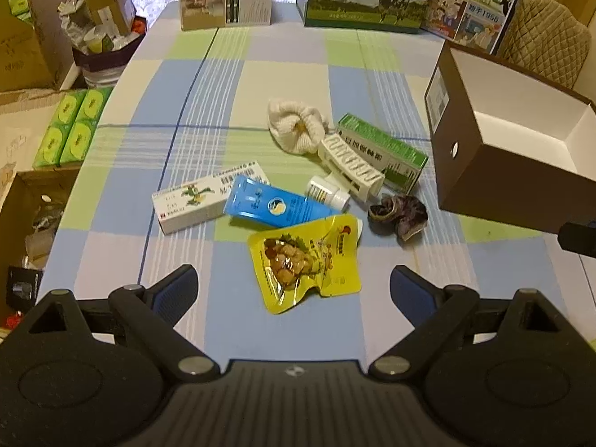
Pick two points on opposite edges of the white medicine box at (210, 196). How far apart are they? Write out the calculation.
Real span ≈ 4.6 cm
Endpoints: (204, 176), (218, 217)
Span in pixels = sqrt((218 - 204)^2 + (217 - 176)^2) = 43 px
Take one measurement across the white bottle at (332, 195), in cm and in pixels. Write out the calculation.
Real span ≈ 4.9 cm
Endpoints: (307, 183), (348, 204)
Span in pixels = sqrt((348 - 307)^2 + (204 - 183)^2) = 46 px
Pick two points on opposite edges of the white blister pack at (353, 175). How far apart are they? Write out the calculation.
Real span ≈ 8.7 cm
Endpoints: (319, 145), (375, 195)
Span in pixels = sqrt((375 - 319)^2 + (195 - 145)^2) = 75 px
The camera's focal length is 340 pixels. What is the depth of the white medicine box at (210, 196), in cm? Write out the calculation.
Distance from the camera = focal length * real span / span in pixels = 340 * 4.6 / 43 = 36.4 cm
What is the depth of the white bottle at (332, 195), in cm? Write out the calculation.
Distance from the camera = focal length * real span / span in pixels = 340 * 4.9 / 46 = 36.2 cm
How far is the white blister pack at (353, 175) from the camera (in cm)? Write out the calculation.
Distance from the camera = focal length * real span / span in pixels = 340 * 8.7 / 75 = 39.4 cm
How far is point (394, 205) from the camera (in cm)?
33.0
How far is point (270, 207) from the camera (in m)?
0.34
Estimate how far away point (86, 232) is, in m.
0.32
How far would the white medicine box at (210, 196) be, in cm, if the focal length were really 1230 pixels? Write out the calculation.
Distance from the camera = focal length * real span / span in pixels = 1230 * 4.6 / 43 = 131.6 cm
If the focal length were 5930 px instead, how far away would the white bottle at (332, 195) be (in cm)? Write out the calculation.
Distance from the camera = focal length * real span / span in pixels = 5930 * 4.9 / 46 = 631.7 cm
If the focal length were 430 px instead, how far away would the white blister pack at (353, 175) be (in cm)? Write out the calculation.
Distance from the camera = focal length * real span / span in pixels = 430 * 8.7 / 75 = 49.9 cm
